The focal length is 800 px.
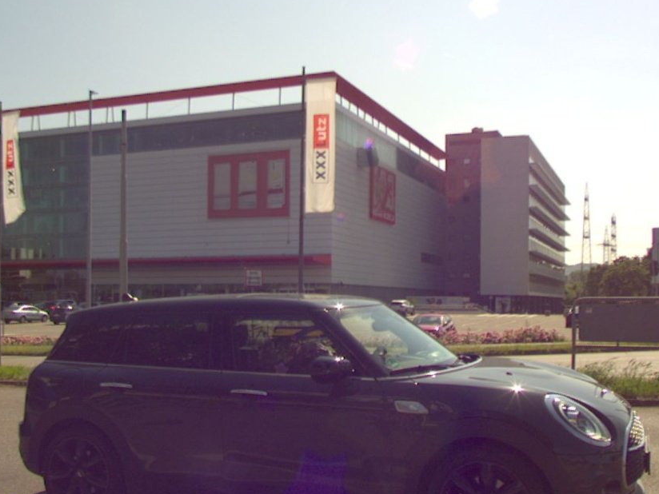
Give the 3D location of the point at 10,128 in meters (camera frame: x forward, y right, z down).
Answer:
(37.38, -15.03, -5.41)

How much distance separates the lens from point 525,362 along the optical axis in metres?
5.57

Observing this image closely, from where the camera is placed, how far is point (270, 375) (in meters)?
4.93

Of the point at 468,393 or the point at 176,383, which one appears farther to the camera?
the point at 176,383

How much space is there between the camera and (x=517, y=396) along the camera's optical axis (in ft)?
13.8

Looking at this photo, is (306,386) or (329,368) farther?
(329,368)

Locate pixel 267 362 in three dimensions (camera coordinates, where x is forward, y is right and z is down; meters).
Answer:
(4.94, -0.39, 0.71)

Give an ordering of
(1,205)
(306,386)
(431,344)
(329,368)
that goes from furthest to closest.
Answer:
(1,205) → (431,344) → (329,368) → (306,386)

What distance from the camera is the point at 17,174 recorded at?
1464 inches

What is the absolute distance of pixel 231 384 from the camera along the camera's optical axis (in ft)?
15.5

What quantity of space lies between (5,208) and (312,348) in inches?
1382

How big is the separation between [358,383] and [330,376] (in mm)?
492

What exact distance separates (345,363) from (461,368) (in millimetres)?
725

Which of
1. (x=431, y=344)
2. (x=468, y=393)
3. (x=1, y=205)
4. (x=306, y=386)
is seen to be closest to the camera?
(x=468, y=393)

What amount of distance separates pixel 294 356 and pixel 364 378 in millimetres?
572

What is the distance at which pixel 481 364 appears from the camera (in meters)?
5.45

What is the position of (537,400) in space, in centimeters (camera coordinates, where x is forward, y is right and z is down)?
(423, 110, 80)

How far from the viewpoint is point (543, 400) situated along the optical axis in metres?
4.14

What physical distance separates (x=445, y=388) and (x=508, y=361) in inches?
55.4

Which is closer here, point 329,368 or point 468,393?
point 468,393

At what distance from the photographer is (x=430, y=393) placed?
4.29 metres

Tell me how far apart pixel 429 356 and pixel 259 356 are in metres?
1.36

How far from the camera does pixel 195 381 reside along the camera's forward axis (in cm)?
479
